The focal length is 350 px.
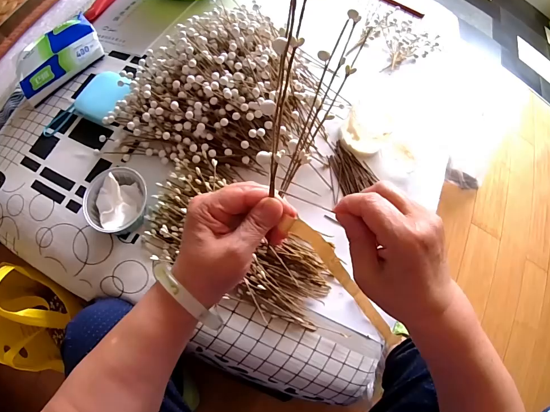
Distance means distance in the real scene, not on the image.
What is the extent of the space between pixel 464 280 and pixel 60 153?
0.993 metres

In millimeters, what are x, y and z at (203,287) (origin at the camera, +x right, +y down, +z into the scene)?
(-56, 63, 262)

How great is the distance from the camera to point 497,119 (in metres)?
1.085

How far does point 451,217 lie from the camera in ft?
3.025

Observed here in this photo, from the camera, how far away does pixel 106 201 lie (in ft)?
1.285

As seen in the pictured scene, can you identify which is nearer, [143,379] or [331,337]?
[143,379]

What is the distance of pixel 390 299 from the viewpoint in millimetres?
246

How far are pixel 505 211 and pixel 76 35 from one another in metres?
1.235

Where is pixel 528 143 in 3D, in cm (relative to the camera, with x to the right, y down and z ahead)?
(100.0, -27.8, 109.8)

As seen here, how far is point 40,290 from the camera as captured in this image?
0.625 m

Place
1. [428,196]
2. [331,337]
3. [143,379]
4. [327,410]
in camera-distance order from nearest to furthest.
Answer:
[143,379]
[331,337]
[428,196]
[327,410]

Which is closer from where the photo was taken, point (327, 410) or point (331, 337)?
point (331, 337)

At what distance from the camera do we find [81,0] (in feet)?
1.799

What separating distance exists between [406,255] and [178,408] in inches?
11.96

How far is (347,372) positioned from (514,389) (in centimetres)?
20.1

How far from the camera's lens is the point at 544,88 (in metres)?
1.329

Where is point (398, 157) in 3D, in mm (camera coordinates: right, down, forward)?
(181, -74, 486)

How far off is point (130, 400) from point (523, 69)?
1.985 metres

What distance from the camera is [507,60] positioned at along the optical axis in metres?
1.338

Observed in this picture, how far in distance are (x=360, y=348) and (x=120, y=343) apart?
10.94 inches

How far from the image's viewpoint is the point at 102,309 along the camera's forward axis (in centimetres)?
32.4

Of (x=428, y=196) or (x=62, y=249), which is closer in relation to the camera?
(x=62, y=249)

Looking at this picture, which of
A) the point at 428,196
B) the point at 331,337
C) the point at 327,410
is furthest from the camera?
the point at 327,410
